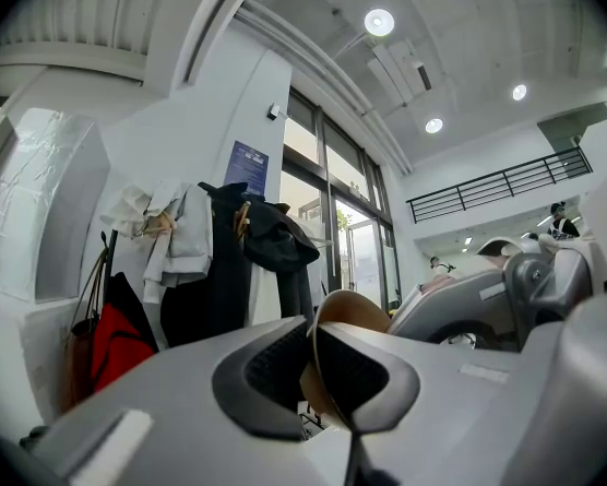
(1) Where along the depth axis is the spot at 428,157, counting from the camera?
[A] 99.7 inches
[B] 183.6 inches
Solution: B
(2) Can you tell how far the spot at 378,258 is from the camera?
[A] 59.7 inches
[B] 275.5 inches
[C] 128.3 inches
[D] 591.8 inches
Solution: C
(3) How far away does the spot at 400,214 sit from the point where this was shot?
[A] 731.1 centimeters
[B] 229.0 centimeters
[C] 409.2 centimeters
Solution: C
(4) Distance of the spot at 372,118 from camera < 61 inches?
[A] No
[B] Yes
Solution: A
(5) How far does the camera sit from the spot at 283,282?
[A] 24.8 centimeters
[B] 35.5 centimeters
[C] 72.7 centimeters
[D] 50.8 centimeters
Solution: C
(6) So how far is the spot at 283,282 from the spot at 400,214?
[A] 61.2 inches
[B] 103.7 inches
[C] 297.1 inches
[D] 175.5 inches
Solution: D
